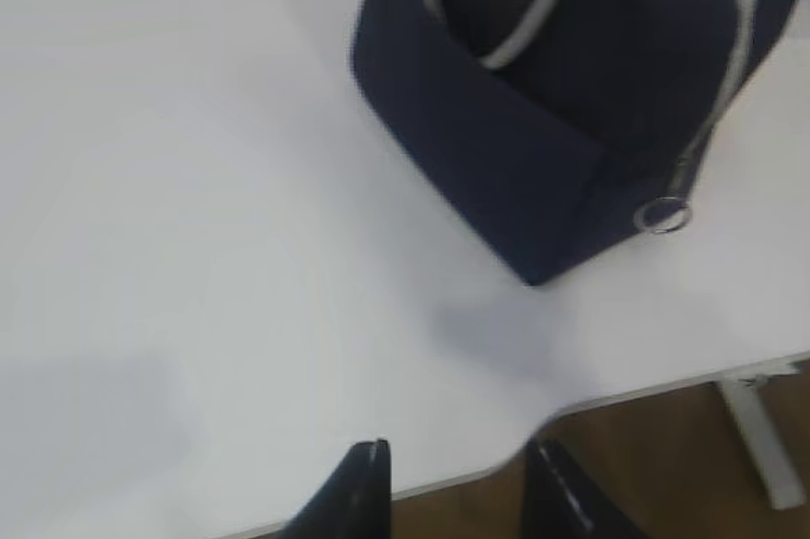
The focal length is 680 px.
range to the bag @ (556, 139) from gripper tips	256 mm
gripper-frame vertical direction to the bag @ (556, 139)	up
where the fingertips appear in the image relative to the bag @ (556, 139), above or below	below
